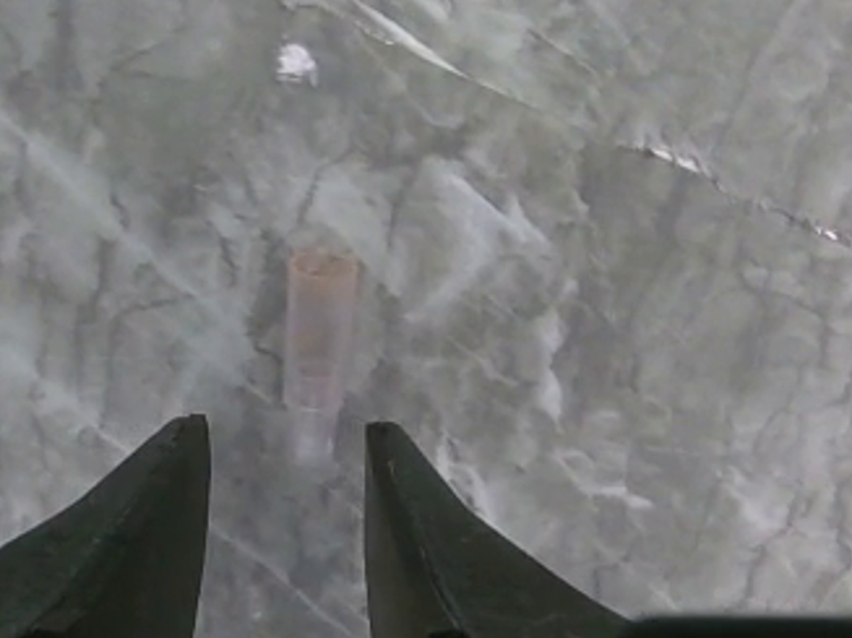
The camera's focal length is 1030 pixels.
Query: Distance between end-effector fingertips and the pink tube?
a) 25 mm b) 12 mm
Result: a
